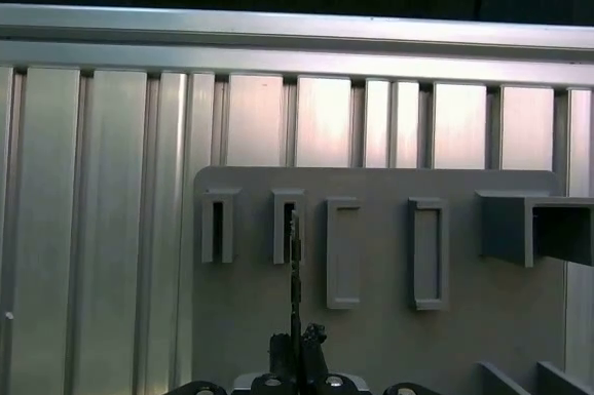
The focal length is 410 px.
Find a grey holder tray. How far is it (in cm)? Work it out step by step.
Location: (421, 289)
Opposite edges: (194, 289), (563, 294)
Span in pixels = √((563 − 194)² + (294 − 289)²) = 369 px
Real span ≈ 20.6 cm
Depth = focal length × real span / span in pixels = 410 × 20.6 / 369 = 22.9 cm
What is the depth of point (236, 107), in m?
0.232
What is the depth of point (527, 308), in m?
0.225
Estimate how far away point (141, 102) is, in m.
0.232
